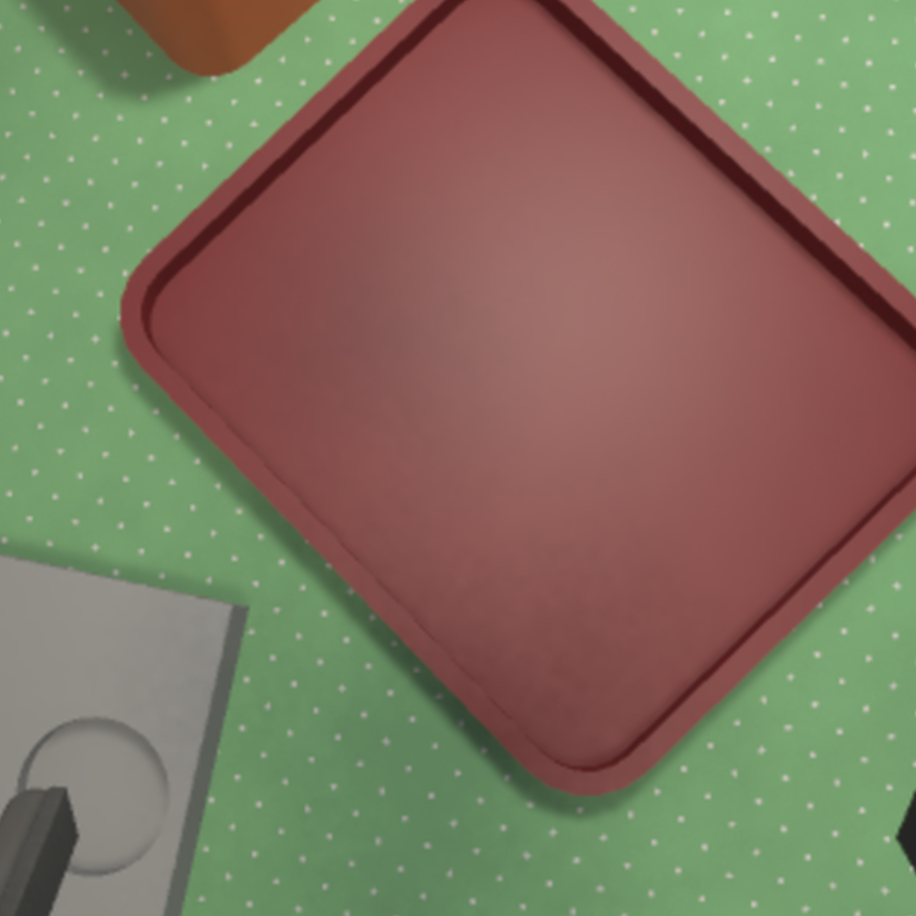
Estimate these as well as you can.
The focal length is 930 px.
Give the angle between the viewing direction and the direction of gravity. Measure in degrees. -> around 11 deg
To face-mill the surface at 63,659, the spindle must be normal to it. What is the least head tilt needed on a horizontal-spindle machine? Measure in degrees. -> around 90 deg
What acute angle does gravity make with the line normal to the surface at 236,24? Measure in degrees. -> around 90 deg
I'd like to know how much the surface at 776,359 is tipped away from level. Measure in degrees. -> around 0 deg
